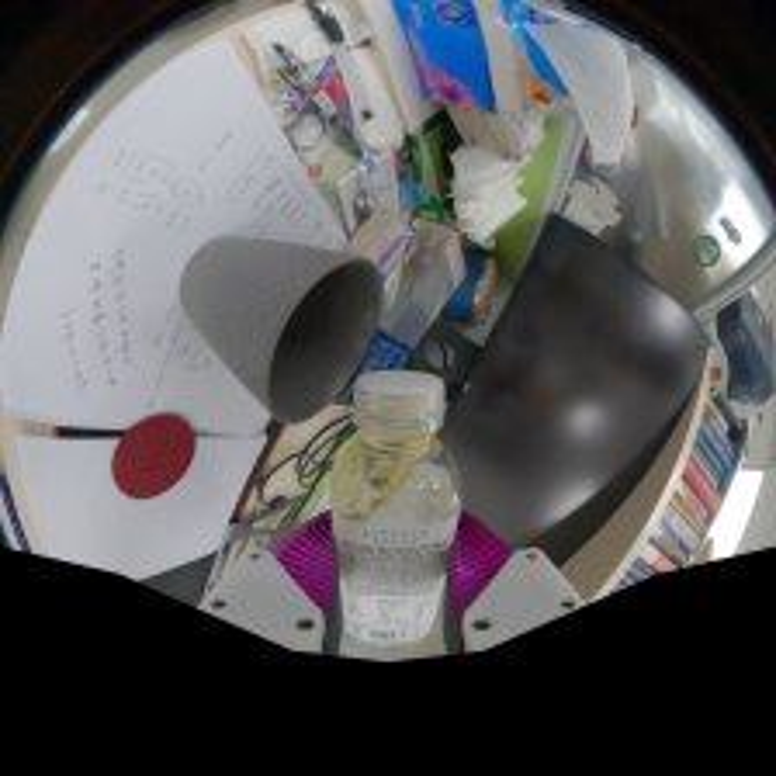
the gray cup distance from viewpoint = 0.181 m
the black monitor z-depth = 0.337 m
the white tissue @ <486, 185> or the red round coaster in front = the red round coaster
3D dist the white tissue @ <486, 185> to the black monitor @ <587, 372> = 0.263 m
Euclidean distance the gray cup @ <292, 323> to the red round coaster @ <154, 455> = 0.151 m
